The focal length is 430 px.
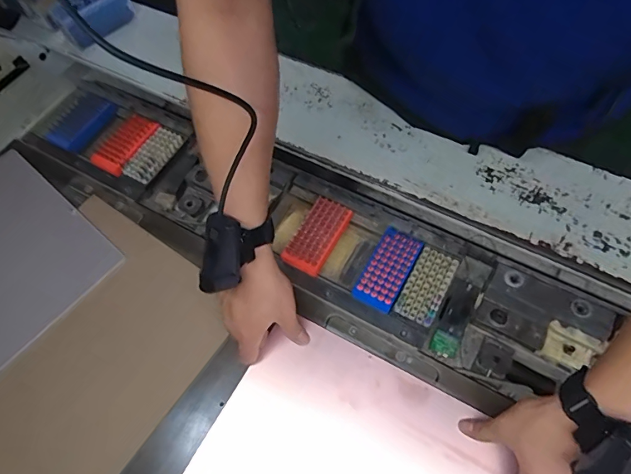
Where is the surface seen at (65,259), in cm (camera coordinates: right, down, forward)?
(-50.3, 4.6, 86.6)

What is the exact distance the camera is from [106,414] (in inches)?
21.03

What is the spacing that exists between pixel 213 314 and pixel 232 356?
8.4 cm

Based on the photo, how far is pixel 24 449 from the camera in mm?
498

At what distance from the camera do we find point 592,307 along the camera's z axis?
0.542m

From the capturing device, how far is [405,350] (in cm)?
53.5

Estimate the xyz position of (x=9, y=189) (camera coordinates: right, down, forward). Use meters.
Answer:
(-0.543, -0.085, 0.764)

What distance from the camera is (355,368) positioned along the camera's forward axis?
0.519m

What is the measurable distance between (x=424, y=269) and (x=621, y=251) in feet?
0.772

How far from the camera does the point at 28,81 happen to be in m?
0.786

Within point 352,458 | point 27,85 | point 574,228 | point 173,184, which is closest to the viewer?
point 352,458

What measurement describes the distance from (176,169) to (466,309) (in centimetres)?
49.3

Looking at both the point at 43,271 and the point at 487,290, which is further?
the point at 43,271

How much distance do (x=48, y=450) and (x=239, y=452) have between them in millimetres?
225

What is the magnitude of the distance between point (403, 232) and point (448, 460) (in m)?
0.285

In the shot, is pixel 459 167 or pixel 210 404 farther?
pixel 459 167

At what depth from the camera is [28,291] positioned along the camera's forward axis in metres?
0.833

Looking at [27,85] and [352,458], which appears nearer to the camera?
[352,458]

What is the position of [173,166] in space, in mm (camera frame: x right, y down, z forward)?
(-232, -115, 702)

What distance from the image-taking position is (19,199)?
78.2 centimetres

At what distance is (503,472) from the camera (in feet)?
1.522

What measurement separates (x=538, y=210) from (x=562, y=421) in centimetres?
27.6

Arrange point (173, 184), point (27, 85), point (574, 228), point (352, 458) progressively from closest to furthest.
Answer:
point (352, 458) < point (574, 228) < point (173, 184) < point (27, 85)
